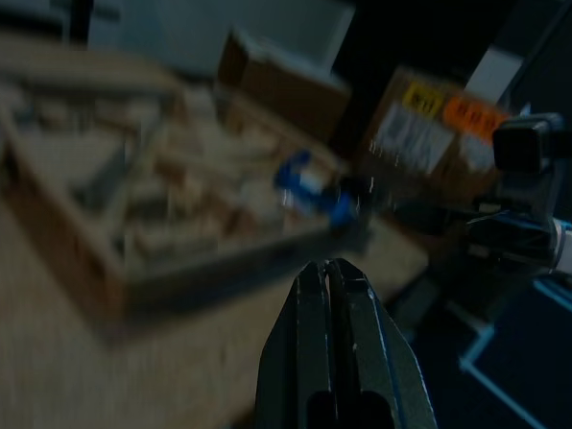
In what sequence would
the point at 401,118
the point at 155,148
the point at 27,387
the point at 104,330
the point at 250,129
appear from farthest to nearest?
1. the point at 401,118
2. the point at 250,129
3. the point at 155,148
4. the point at 104,330
5. the point at 27,387

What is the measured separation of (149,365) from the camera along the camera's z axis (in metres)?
0.22

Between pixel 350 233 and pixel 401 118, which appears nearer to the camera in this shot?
pixel 350 233

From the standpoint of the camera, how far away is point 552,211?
12.61 inches

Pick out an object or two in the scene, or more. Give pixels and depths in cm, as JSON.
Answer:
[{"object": "blurred wooden table", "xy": [59, 374], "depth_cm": 19.4}]

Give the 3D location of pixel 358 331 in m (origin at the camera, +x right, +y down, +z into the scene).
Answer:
(0.014, 0.022, 0.074)

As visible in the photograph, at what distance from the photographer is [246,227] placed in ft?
1.10

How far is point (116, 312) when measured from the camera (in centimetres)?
23.8

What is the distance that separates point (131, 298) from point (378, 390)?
19.9 centimetres

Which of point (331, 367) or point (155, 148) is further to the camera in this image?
point (155, 148)

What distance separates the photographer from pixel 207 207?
1.129 feet

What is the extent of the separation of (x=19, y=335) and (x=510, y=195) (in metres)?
0.37

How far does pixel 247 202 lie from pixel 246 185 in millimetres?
37

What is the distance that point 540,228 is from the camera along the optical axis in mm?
272

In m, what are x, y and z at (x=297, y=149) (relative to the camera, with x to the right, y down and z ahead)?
(0.015, -0.086, 0.519)

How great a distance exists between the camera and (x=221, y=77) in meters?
0.75

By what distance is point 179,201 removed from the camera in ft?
1.11

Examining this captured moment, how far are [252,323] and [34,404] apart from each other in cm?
13.2
